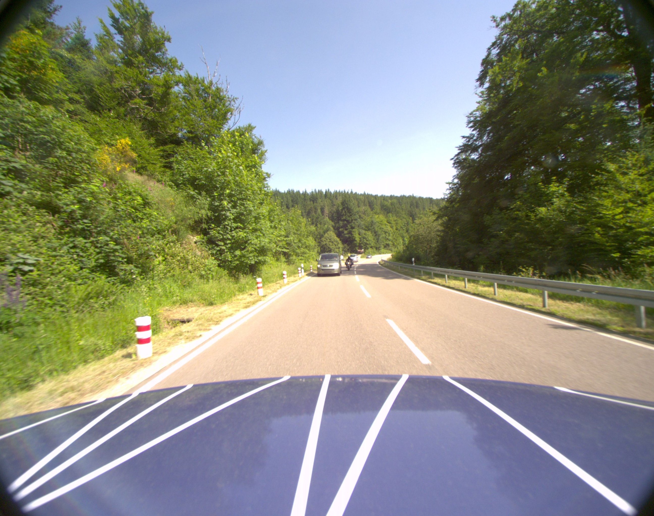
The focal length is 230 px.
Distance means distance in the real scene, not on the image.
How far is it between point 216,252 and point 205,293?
13.6ft

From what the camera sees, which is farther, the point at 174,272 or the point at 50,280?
the point at 174,272

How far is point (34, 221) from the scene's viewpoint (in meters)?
6.16

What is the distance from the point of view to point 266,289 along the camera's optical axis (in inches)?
469

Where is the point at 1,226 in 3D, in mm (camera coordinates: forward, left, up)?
(5551, 7902, 813)

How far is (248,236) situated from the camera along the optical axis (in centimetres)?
1249

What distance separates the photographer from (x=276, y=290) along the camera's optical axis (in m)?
11.8

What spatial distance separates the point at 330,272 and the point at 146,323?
42.3 ft

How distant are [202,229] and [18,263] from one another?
277 inches

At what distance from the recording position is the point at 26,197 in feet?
21.7

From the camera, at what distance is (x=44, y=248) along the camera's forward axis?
602 centimetres

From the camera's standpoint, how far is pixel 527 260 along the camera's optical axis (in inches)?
503

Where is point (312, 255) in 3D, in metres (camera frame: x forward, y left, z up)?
(38.39, 2.57, 0.88)

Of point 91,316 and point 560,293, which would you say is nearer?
point 91,316

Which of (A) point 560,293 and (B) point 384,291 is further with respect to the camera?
(B) point 384,291

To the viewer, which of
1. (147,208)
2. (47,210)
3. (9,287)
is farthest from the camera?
(147,208)

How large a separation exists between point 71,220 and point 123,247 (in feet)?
5.40

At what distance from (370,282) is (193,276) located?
956 centimetres

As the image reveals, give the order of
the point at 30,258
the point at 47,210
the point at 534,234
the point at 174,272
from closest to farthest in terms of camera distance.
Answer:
the point at 30,258
the point at 47,210
the point at 174,272
the point at 534,234

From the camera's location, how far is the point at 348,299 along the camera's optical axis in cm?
894

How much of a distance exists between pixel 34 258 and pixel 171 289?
10.5ft

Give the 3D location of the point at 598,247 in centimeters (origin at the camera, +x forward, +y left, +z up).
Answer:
(979, -1149, 57)

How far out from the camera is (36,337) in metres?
4.14
